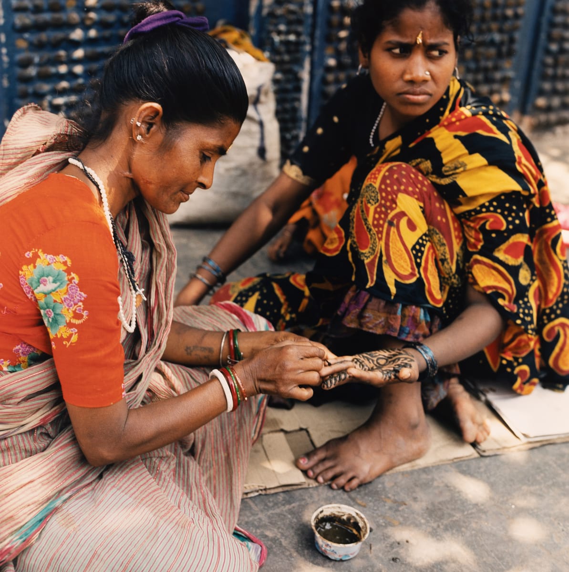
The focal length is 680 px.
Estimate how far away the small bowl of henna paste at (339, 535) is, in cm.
201.4
